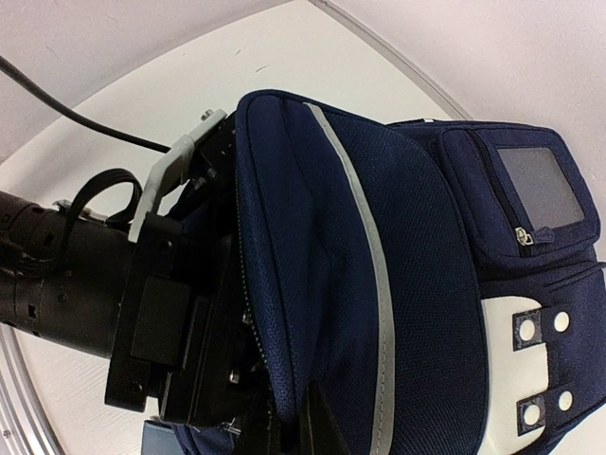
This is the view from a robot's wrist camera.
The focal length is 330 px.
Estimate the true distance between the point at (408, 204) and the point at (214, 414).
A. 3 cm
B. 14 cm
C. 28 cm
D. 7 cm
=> B. 14 cm
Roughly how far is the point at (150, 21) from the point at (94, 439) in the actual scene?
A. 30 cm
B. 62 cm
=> B. 62 cm
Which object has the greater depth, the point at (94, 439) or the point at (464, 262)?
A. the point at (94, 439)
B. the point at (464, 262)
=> A. the point at (94, 439)
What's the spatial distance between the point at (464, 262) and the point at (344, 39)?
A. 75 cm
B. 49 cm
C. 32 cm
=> B. 49 cm
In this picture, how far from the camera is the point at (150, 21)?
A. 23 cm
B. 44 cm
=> B. 44 cm
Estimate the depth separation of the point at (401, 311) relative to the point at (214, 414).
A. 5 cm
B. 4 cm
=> A. 5 cm
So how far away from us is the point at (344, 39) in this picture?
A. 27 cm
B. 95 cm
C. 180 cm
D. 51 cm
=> D. 51 cm
